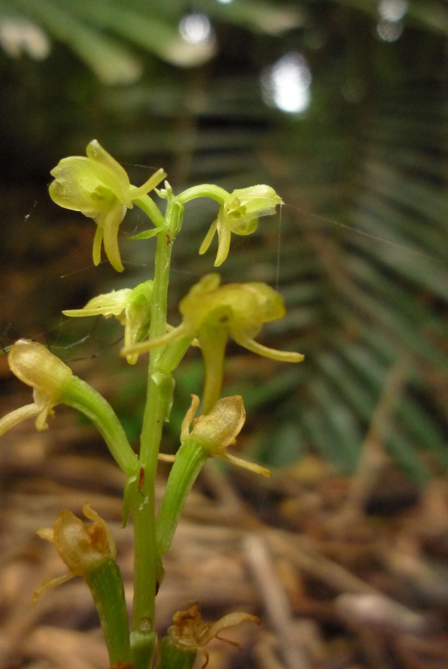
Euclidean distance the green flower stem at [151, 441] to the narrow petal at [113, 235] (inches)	0.7
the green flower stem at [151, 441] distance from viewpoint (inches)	2.9
